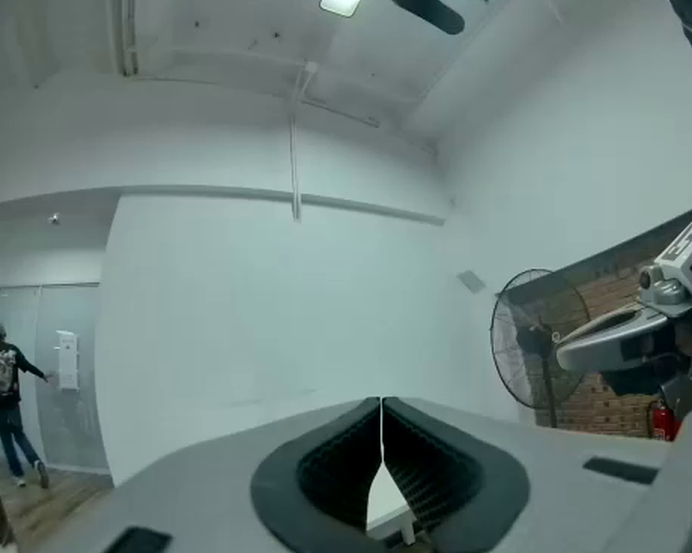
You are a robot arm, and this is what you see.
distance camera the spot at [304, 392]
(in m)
Estimated at 1.014 m.
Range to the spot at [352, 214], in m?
The depth is 1.529 m.
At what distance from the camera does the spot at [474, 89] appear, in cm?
Around 155.8 cm.
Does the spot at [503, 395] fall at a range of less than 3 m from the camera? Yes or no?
Yes.
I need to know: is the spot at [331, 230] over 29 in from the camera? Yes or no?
Yes.
